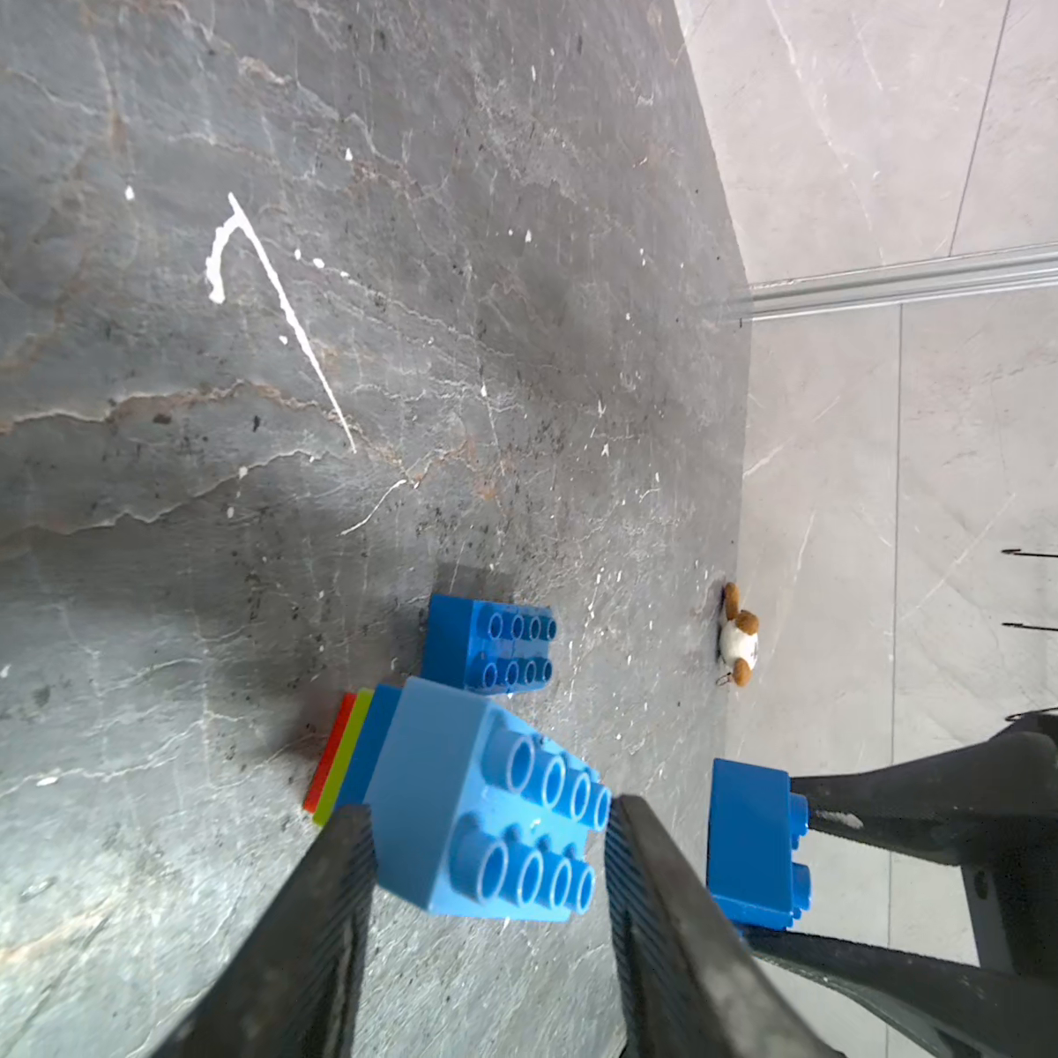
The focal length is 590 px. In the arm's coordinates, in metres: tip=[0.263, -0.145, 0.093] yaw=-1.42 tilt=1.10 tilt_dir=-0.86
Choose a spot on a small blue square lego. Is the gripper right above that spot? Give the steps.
Small blue square lego: pixel (759, 817)
Where the gripper would land: (475, 836)
Gap right in the image ~ 0.103 m
Gap up in the image ~ -0.031 m, after correcting for the viewing angle (in raw pixels, the point is above the landing spot)
Image right, in the arm's axes = (cos(yaw), sin(yaw)) = (cos(-1.42), sin(-1.42)) = (0.150, -0.989)
Image up, in the arm's axes = (-sin(yaw), cos(yaw)) = (0.989, 0.150)
Move = gap right * image right + gap up * image up = 0.103 * (0.150, -0.989) + (-0.031) * (0.989, 0.150) = (-0.015, -0.107) m
New position = tip + move = (0.263, -0.145) + (-0.015, -0.107) = (0.248, -0.252) m
Length of the move = sqrt((-0.015)**2 + (-0.107)**2) = 0.108 m
Lined up (within 0.02 m)? 0.108 >= 0.02, so no
